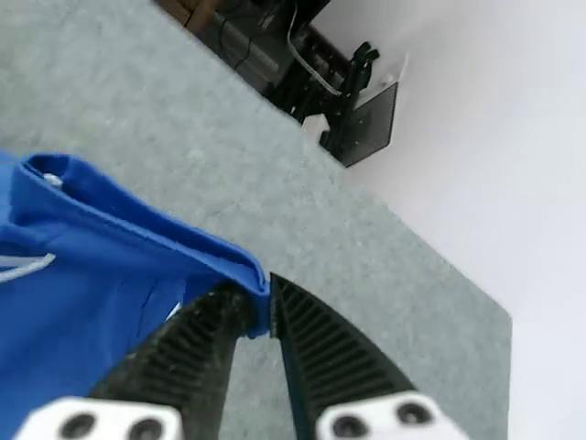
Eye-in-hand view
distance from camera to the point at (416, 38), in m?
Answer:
1.071 m
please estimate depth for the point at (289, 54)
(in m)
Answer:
1.324 m
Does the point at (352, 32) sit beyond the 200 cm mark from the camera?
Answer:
no
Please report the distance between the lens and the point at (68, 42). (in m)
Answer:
0.331 m
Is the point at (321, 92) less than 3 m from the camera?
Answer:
yes
